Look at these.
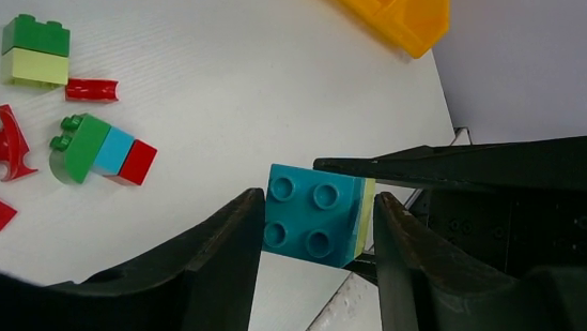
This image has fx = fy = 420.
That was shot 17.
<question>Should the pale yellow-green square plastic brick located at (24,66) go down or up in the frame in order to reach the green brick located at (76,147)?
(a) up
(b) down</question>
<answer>b</answer>
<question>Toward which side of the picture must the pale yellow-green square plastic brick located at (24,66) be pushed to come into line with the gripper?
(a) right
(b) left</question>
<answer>a</answer>
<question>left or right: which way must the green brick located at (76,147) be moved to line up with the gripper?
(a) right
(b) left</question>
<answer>a</answer>
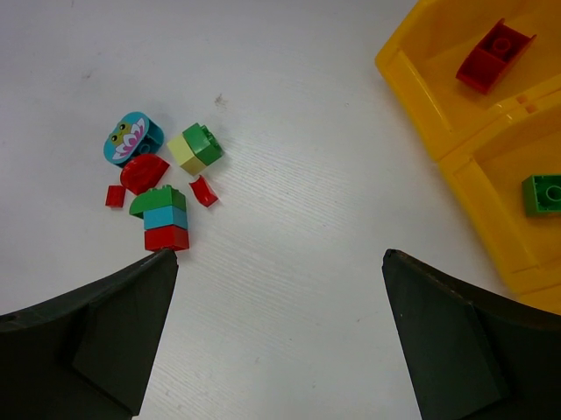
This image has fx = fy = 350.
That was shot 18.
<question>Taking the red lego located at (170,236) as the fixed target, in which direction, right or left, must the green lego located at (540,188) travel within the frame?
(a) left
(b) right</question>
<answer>a</answer>
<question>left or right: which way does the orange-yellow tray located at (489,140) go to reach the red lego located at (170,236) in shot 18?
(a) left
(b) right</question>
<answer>a</answer>
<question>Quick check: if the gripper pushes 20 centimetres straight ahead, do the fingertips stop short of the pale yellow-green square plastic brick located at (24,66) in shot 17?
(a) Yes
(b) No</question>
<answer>b</answer>
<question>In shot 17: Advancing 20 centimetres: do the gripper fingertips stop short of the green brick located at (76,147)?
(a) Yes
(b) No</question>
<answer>b</answer>
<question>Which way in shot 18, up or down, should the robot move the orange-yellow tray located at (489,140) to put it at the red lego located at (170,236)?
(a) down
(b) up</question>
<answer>a</answer>
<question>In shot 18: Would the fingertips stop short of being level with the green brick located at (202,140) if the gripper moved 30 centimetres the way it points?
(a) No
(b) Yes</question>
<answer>a</answer>
